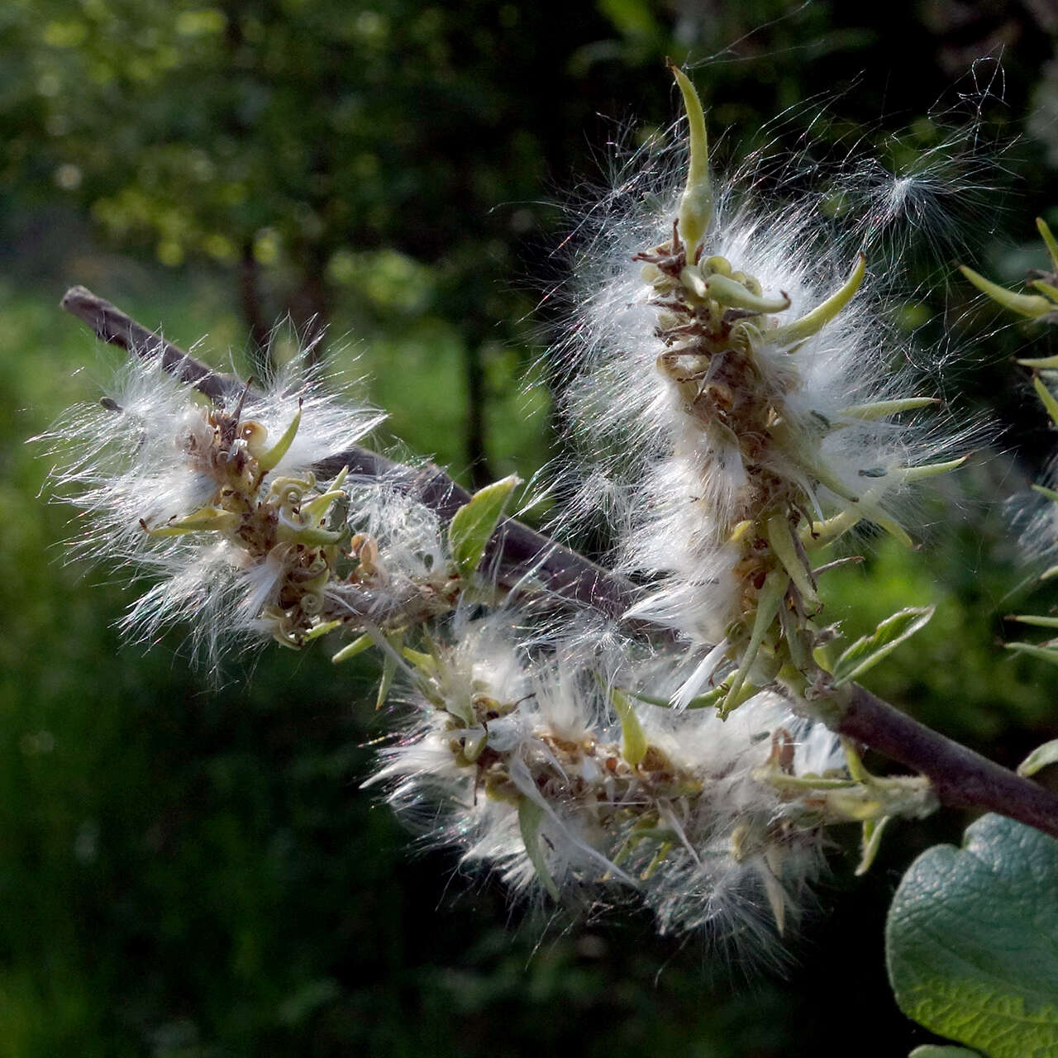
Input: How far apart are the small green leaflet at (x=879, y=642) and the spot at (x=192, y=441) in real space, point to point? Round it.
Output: 6 cm
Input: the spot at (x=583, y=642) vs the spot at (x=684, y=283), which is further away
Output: The spot at (x=583, y=642)
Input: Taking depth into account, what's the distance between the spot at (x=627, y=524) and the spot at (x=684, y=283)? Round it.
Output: 3 cm
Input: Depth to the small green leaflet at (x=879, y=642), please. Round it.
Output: 17 cm
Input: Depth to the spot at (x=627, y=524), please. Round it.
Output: 17 cm
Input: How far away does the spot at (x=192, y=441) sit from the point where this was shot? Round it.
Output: 15 cm
